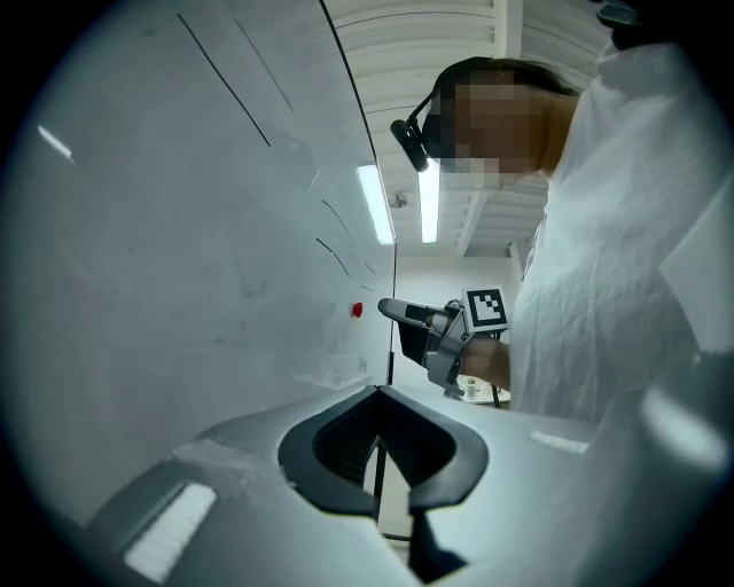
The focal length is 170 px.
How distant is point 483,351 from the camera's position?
195 millimetres

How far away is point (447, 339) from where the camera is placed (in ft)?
0.640

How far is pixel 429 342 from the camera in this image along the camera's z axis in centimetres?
23.2

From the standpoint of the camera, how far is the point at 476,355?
19.8cm

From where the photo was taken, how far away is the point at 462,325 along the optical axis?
19.3 centimetres

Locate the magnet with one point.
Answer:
(358, 308)

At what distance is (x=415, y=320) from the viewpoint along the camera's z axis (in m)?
0.234
